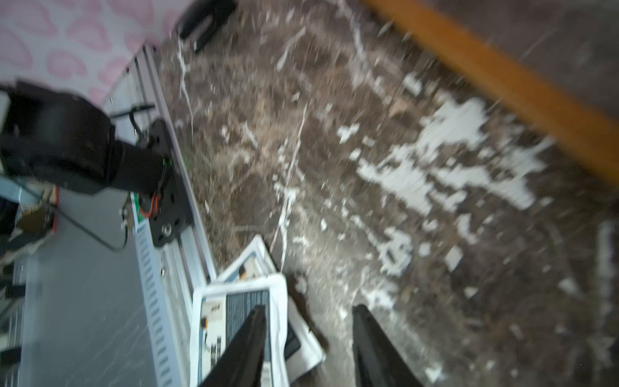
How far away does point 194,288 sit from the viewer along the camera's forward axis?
0.261m

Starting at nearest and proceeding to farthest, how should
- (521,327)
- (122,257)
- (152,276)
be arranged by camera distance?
(521,327) → (152,276) → (122,257)

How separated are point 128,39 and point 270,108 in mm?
411

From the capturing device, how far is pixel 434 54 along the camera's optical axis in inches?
7.56

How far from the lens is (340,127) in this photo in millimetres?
219

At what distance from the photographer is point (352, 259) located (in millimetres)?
189

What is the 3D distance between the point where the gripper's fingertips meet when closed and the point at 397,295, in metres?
0.104

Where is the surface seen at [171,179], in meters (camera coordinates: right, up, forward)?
(-0.192, 0.019, 0.307)

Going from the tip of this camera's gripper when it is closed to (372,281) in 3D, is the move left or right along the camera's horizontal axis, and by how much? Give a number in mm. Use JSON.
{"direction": "right", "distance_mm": 53}

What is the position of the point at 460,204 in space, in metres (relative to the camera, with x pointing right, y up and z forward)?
(0.115, -0.008, 0.162)

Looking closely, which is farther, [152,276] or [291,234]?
[152,276]

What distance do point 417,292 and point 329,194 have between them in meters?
0.103

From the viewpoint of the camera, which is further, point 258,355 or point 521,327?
point 521,327

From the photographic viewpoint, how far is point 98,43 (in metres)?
0.423

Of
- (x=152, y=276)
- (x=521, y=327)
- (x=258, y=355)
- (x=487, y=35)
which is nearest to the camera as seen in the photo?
(x=258, y=355)

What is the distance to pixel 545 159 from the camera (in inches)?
5.77

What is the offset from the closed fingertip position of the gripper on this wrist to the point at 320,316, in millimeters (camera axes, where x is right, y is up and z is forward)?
(12, -50, 96)

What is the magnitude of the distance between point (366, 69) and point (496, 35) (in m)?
0.102

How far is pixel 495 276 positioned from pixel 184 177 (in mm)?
354

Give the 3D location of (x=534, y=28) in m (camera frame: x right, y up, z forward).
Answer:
(0.171, 0.116, 0.163)

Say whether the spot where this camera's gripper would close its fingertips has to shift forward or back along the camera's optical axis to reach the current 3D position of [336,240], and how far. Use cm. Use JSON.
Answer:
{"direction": "forward", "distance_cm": 10.3}

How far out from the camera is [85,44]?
416mm

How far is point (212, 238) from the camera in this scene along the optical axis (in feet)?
0.872

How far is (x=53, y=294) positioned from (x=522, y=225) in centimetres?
69.9

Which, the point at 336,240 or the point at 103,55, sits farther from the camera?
the point at 103,55

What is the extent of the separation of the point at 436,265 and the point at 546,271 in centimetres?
6.0

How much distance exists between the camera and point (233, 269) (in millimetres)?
234
